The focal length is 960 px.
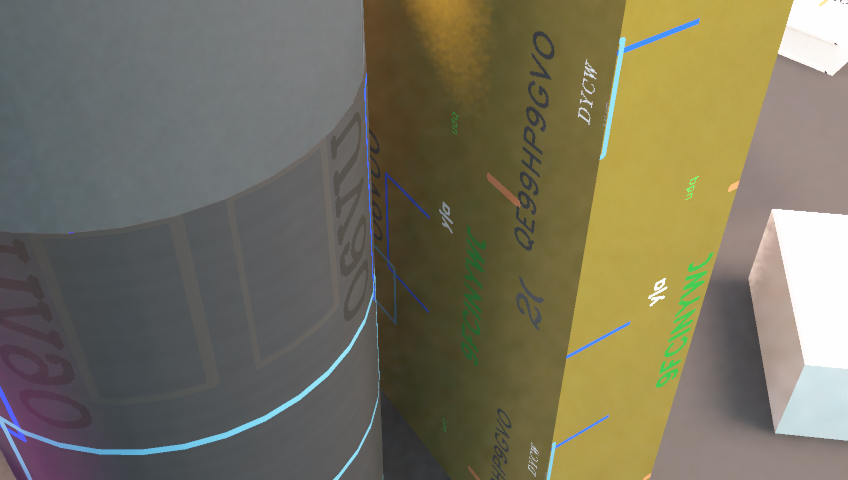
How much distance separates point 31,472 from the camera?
16.4 cm

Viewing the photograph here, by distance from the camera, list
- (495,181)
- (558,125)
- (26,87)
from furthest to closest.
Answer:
(495,181) > (558,125) > (26,87)

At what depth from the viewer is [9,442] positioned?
6.32 inches

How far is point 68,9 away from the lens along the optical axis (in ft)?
0.32

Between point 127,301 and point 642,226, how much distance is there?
9.0 centimetres

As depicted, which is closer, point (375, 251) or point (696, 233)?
point (696, 233)

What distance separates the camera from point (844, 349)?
25.8cm

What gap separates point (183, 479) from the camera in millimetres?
157

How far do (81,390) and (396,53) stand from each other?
93 mm

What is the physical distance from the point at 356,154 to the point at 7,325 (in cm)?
5.5

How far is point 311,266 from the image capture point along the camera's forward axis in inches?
5.63

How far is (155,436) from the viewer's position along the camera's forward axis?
14.8 cm

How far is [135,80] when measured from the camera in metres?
0.11

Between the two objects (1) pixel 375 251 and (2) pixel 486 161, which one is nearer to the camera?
(2) pixel 486 161

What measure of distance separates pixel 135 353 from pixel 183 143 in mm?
36

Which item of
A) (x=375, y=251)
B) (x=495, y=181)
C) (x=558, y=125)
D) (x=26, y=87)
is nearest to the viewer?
(x=26, y=87)

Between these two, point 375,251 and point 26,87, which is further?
point 375,251

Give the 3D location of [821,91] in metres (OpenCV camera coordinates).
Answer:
(0.167, -0.062, 0.403)

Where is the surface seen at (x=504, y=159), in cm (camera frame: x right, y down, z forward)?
(1.5, -1.5, 17.5)

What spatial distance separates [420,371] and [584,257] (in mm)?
98

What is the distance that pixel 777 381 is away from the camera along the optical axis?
0.913ft

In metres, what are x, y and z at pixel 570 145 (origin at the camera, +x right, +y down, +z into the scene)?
(0.024, -0.015, 0.155)

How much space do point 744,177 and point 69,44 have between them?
30.5 centimetres
